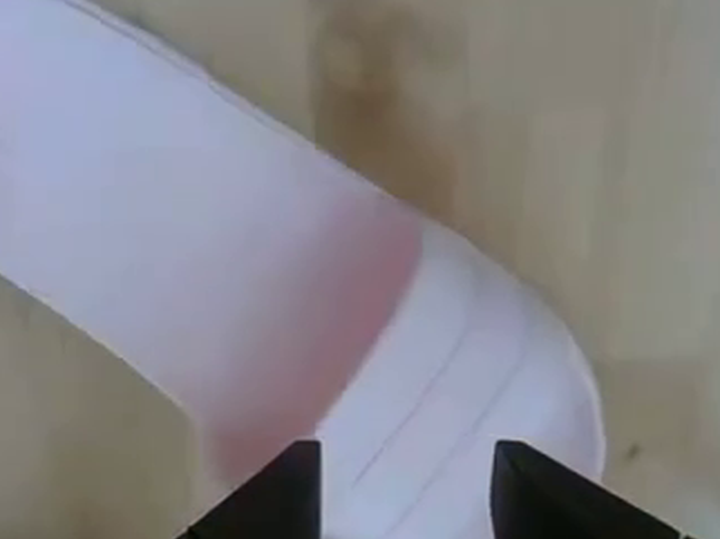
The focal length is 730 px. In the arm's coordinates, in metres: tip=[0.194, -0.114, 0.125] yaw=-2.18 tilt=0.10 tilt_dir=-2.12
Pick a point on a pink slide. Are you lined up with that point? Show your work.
Pink slide: at (318, 318)
Where the gripper would land: (324, 298)
Offset right in the picture: about -0.001 m
Offset up in the picture: about -0.006 m
Picture right, in the arm's axes = (cos(yaw), sin(yaw)) = (cos(-2.18), sin(-2.18)) = (-0.572, -0.820)
Picture up, in the arm's axes = (-sin(yaw), cos(yaw)) = (0.820, -0.572)
Move = offset right * picture right + offset up * picture up = -0.001 * (-0.572, -0.820) + (-0.006) * (0.820, -0.572) = (-0.004, 0.004) m
Goal = tip + move = (0.194, -0.114) + (-0.004, 0.004) = (0.190, -0.110) m
Length of the move = sqrt((-0.004)^2 + 0.004^2) = 0.006 m
Lined up (within 0.02 m)? 0.006 < 0.02, so yes
